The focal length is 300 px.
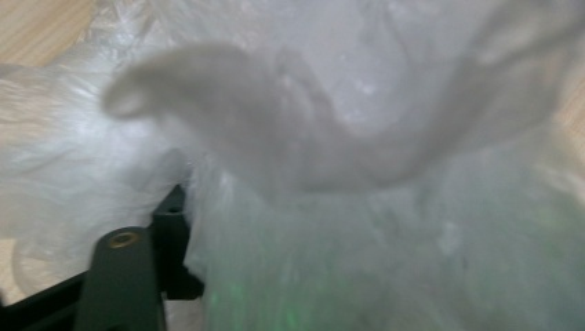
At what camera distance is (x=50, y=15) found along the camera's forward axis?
5.98 inches

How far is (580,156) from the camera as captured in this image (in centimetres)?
11.0

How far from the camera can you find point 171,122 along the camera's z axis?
0.118m

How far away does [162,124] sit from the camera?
0.388ft

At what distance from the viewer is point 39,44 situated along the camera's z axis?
13.8cm
